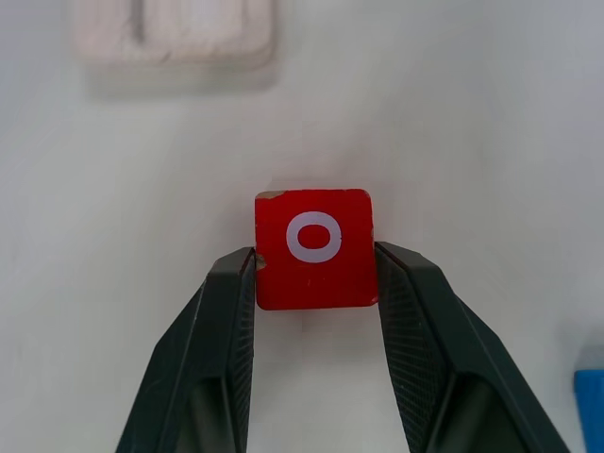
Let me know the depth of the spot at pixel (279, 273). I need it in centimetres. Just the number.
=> 9.5
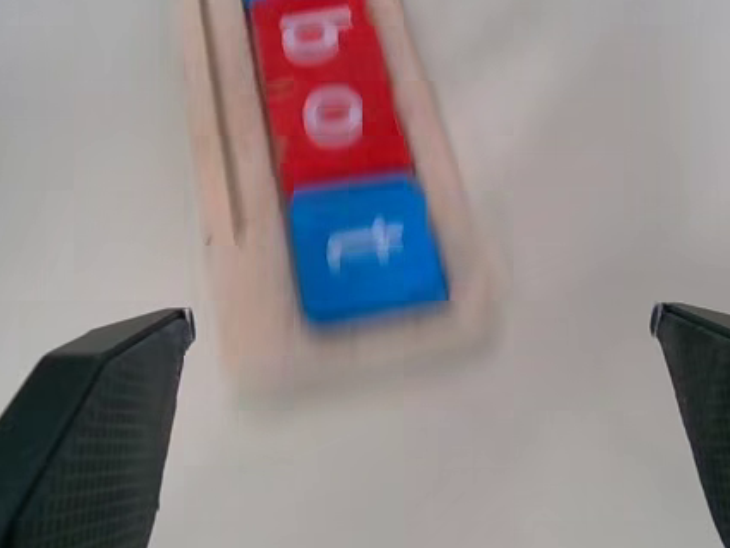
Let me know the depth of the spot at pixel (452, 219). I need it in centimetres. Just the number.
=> 16.2
